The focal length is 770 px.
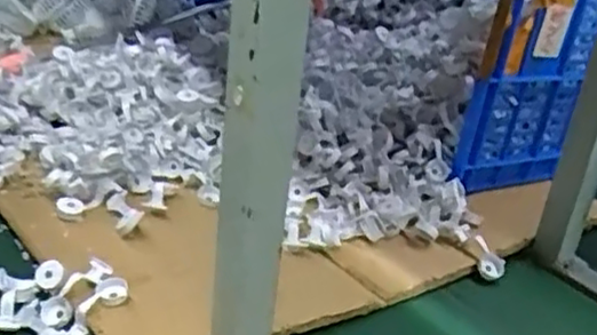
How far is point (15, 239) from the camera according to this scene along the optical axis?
81.4 cm

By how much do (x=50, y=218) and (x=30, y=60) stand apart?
277 mm

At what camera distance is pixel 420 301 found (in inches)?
31.11

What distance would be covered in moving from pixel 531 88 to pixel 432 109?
0.123 m

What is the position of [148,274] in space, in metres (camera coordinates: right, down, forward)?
(-0.149, 0.107, 0.764)

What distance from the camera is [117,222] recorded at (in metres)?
0.822

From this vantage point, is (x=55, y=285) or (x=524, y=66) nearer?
(x=55, y=285)

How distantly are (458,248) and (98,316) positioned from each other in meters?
0.396

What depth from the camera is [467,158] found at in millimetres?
920

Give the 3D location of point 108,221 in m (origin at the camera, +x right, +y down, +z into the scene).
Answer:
(-0.203, 0.058, 0.829)

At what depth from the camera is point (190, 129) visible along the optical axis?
37.63 inches

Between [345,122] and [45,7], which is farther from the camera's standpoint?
[45,7]

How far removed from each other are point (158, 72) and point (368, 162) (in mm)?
289

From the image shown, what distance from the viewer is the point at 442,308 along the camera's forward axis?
31.07 inches

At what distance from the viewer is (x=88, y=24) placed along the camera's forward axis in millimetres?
1206

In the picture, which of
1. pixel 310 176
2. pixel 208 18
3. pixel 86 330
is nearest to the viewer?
pixel 86 330

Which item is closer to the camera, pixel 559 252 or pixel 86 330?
pixel 86 330

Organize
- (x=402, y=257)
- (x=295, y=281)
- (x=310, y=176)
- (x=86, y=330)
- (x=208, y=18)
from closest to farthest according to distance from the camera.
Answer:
(x=86, y=330), (x=295, y=281), (x=402, y=257), (x=310, y=176), (x=208, y=18)

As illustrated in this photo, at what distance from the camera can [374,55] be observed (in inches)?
42.86

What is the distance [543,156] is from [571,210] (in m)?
0.181

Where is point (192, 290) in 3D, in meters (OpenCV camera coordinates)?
(-0.102, 0.119, 0.739)

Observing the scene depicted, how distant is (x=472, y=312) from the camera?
2.589 ft

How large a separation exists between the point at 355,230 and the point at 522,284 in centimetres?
19.4
